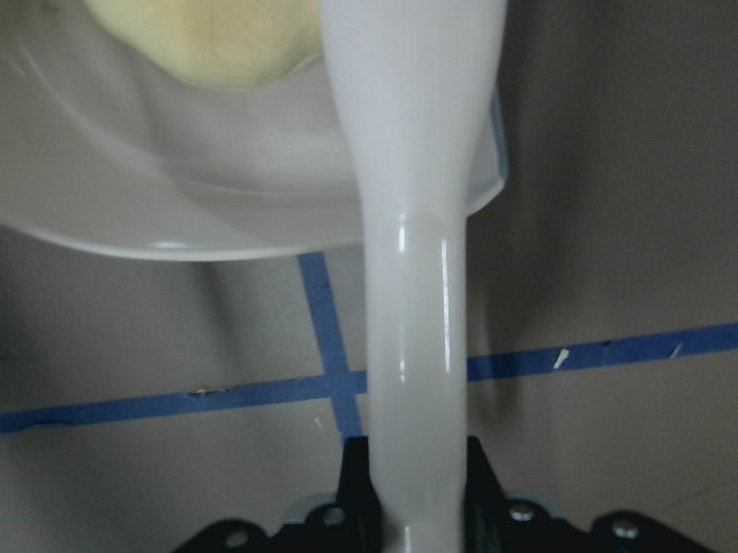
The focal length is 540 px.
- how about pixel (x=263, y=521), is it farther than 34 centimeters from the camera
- Nope.
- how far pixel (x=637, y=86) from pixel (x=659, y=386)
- 10.3 centimeters.
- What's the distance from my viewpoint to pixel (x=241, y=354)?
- 20.8 centimeters.
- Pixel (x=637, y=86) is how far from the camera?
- 16.4 centimeters.
